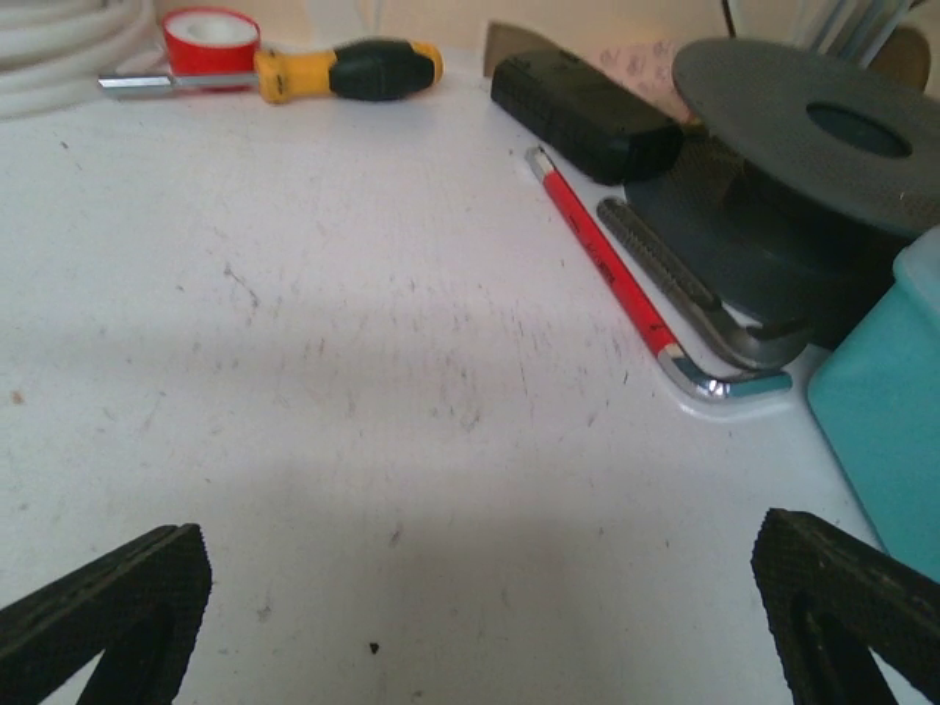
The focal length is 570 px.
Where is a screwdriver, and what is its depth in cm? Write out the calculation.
Position in the image: (367, 69)
Endpoints: (98, 77), (442, 67)
Size in pixels = √((442 - 98)² + (77 - 67)²) = 344 px
Physical size ≈ 18.8 cm
Distance = focal length × physical size / size in pixels = 570 × 18.8 / 344 = 31.2 cm
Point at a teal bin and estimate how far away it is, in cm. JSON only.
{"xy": [876, 389], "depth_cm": 21.1}
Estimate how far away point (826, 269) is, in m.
0.296
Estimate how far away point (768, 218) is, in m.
0.306
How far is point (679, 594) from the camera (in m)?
0.178
